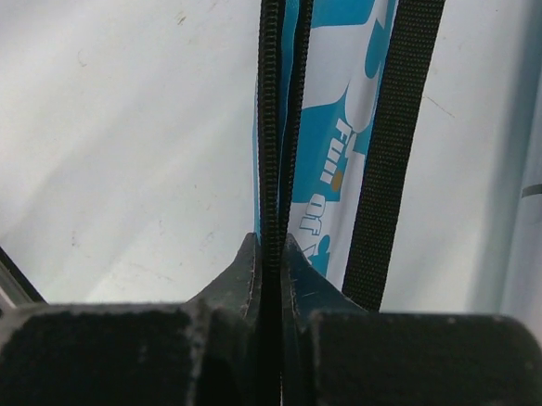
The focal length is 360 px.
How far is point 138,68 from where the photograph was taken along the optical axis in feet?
0.99

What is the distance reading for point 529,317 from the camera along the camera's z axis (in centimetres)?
19.5

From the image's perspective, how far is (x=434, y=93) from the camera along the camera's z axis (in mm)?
266

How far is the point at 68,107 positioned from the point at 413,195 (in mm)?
286

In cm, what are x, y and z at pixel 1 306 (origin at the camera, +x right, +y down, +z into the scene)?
(-20.8, 8.0, 28.0)

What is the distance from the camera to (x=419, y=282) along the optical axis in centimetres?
24.4

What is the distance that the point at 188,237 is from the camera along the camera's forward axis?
271 mm

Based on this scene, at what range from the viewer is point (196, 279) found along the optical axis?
0.870 feet

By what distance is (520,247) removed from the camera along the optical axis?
21.2cm

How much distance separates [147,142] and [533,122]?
0.28m

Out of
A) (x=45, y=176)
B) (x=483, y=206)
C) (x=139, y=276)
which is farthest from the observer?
(x=45, y=176)

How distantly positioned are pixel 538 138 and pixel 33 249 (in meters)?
0.37

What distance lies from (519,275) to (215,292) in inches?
7.86

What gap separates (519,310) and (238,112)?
0.742ft

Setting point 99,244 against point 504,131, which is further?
point 99,244

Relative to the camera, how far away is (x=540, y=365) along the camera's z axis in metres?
0.03

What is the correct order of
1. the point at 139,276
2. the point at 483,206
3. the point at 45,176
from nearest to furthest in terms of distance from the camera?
the point at 483,206, the point at 139,276, the point at 45,176

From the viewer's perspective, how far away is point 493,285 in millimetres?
238

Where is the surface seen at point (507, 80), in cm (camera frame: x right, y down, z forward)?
(17.3, -9.0, 26.0)

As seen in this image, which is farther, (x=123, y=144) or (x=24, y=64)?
(x=24, y=64)

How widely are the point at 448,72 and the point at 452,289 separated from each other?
0.519 feet

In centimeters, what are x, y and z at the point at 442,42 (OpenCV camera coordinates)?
(13.0, -12.3, 27.2)

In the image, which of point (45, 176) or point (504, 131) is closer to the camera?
point (504, 131)
